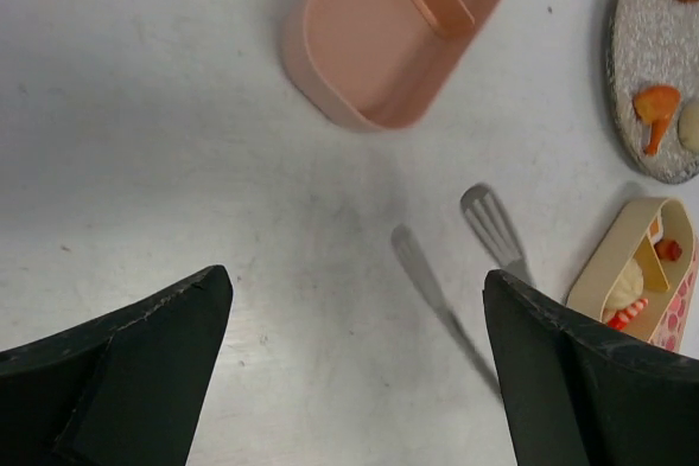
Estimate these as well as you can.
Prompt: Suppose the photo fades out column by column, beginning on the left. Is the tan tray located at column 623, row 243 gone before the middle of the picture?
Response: no

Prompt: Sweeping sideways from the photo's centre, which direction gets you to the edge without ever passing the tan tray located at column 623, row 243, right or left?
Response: left

